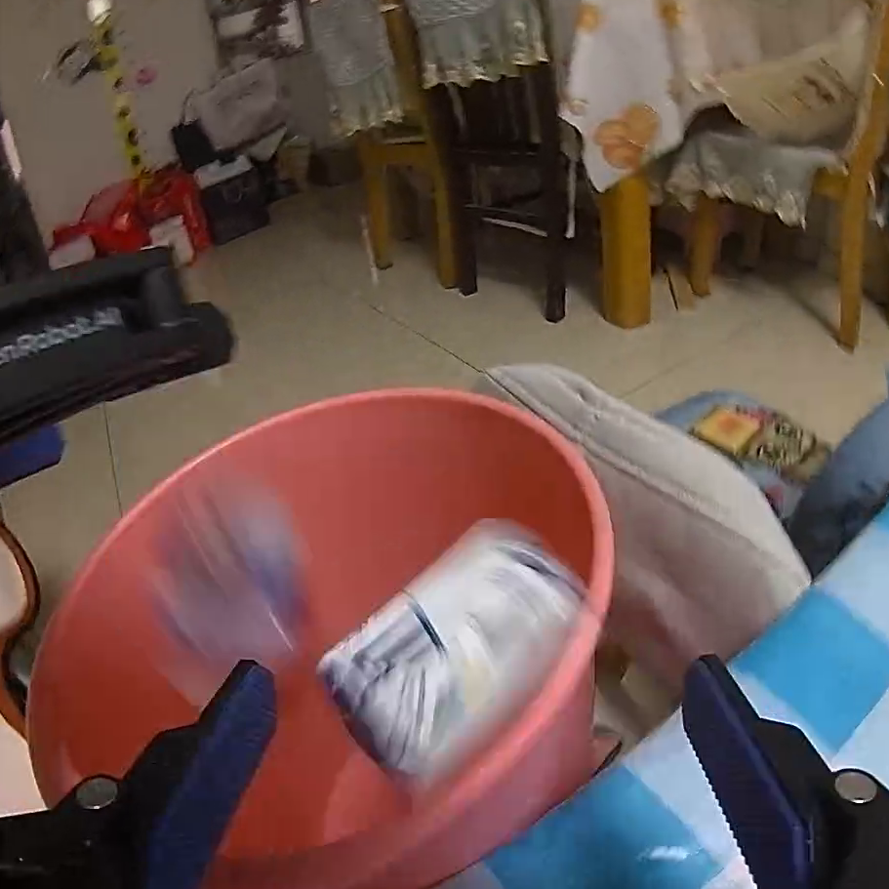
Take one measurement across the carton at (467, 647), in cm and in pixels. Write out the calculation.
Physical span ≈ 7.5 cm
Opposite edges: (359, 742), (562, 564)
Apparent span = √((562 − 359)² + (742 − 564)²) = 270 px
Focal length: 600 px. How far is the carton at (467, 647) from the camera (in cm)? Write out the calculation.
Distance from the camera = focal length × physical span ÷ apparent span = 600 × 7.5 ÷ 270 = 16.7 cm
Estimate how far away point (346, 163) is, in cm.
290.3
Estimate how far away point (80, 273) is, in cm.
8.2
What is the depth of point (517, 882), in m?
0.155
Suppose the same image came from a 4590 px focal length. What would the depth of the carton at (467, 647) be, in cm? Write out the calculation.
Distance from the camera = focal length × physical span ÷ apparent span = 4590 × 7.5 ÷ 270 = 127.5 cm
